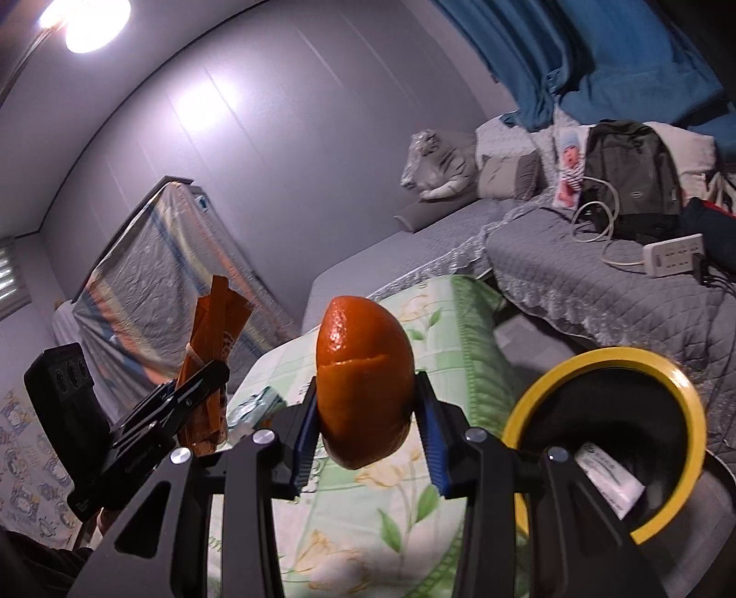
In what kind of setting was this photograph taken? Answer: It was taken in an indoor living space with grey quilted seating and blue curtains.
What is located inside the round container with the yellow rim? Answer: A white packet
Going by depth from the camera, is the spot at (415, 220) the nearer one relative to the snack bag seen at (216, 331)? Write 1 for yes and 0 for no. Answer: 0
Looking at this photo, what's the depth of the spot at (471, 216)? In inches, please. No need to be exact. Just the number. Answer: 59
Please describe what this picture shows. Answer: A gripper holds a shiny orange object above a green and white floral cloth, while a second gripper on the left holds an orange wrapper in a room with grey quilted seating.
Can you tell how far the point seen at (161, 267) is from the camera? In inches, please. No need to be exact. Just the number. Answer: 56
